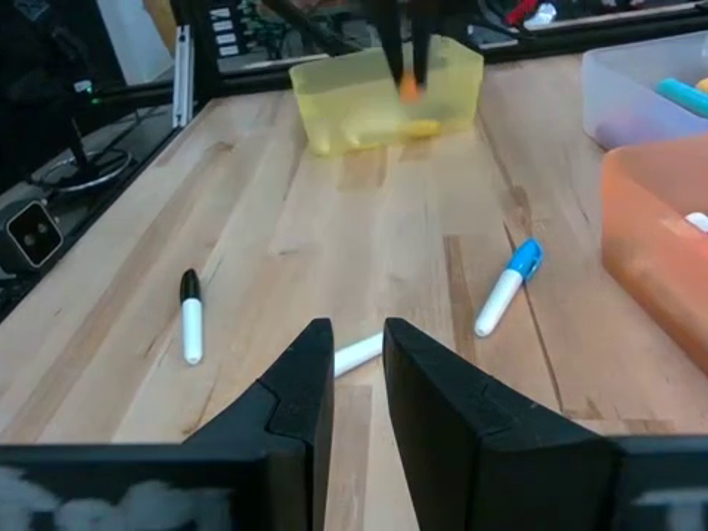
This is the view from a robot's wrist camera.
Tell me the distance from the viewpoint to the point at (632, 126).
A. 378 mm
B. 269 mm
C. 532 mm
A

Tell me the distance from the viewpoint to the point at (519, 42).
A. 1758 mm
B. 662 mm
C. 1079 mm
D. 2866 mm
B

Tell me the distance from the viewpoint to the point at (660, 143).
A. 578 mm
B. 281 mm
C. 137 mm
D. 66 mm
B

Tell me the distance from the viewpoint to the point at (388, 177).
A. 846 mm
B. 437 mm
B

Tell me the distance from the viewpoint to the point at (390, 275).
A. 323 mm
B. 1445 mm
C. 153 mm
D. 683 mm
A

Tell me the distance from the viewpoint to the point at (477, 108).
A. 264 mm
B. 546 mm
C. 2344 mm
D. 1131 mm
B

